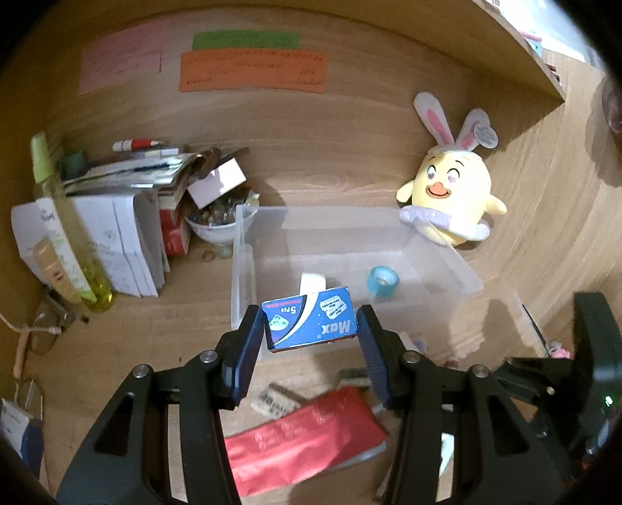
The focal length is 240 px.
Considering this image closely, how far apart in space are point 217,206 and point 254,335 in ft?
0.765

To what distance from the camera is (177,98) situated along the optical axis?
24.5 centimetres

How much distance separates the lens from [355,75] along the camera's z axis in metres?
0.293

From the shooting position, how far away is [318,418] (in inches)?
5.70

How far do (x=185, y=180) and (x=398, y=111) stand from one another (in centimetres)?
36.1

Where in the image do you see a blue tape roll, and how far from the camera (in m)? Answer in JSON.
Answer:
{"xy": [383, 281], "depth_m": 0.291}

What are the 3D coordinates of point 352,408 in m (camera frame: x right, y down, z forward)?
(0.031, 0.118, 0.148)

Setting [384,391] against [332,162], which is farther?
[332,162]

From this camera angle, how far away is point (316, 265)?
0.324 m

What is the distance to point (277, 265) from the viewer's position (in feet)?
1.026

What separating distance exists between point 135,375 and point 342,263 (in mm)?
296

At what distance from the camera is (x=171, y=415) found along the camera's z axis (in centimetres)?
14.6

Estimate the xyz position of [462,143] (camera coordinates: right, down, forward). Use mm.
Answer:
(274, -195, 336)

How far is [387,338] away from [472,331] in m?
0.263

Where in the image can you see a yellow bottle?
(66, 229)

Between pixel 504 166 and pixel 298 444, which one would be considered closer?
pixel 298 444

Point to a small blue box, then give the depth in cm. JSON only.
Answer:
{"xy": [311, 328], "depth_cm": 11.0}

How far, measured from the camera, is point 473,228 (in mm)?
313

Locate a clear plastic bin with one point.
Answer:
(443, 248)

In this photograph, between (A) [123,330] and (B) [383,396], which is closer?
(B) [383,396]

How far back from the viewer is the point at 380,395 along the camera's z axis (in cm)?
6.8
